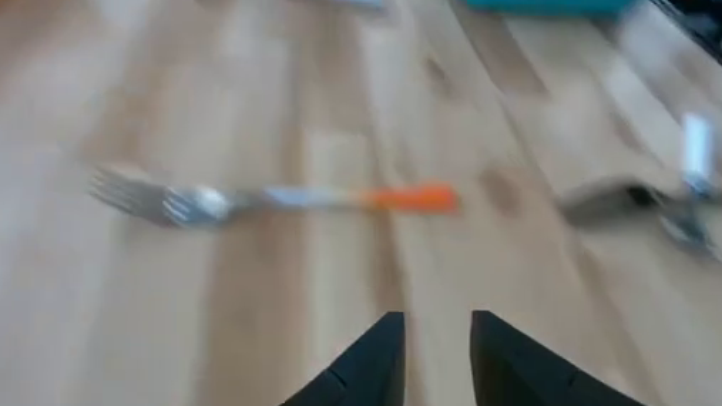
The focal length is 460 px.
What advance is still needed to bring the fingertips level with the fork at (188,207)?
12.3 centimetres.
how far do the fingers have to go forward to get to the thin orange handle
14.9 centimetres.
Quick one: is the fork leftward of the tool tip?
Yes.
